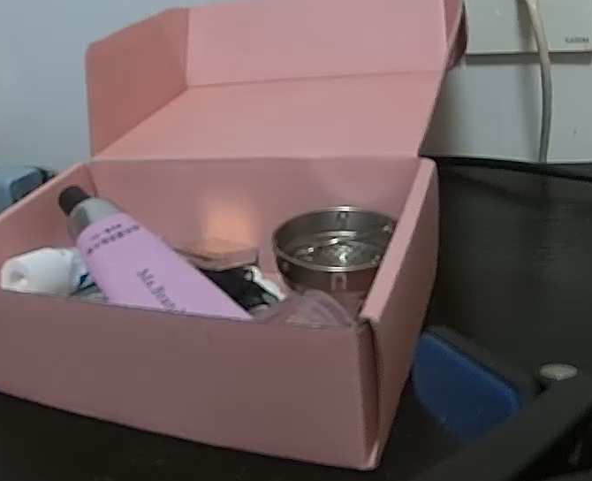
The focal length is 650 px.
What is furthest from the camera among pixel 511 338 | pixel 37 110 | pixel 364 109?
pixel 37 110

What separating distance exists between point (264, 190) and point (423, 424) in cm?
13.5

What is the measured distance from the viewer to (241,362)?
7.45 inches

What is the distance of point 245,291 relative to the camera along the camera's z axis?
258mm

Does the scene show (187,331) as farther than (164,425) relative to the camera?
No

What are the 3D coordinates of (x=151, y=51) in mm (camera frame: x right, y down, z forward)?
(-84, -111, 368)

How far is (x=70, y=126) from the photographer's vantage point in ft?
1.657

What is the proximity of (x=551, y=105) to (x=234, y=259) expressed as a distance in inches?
8.60

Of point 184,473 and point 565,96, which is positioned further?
point 565,96

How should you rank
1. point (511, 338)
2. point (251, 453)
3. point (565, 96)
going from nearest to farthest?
1. point (251, 453)
2. point (511, 338)
3. point (565, 96)

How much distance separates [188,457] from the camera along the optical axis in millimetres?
211

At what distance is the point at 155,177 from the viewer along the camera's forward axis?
0.315 m

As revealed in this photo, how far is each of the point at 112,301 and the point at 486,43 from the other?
27.9cm

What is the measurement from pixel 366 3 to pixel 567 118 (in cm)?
15.1

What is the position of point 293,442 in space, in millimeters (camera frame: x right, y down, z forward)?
(1, 64, 200)

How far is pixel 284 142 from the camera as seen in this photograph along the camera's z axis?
11.96 inches

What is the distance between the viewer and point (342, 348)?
0.176m

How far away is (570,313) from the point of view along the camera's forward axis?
25.7 centimetres

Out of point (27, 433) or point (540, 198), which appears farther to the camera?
point (540, 198)

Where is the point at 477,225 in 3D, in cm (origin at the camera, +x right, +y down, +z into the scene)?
(9.7, -0.7, 34.1)

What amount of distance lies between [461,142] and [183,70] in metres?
0.188

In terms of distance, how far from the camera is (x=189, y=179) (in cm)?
31.1

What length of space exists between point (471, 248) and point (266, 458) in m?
0.159
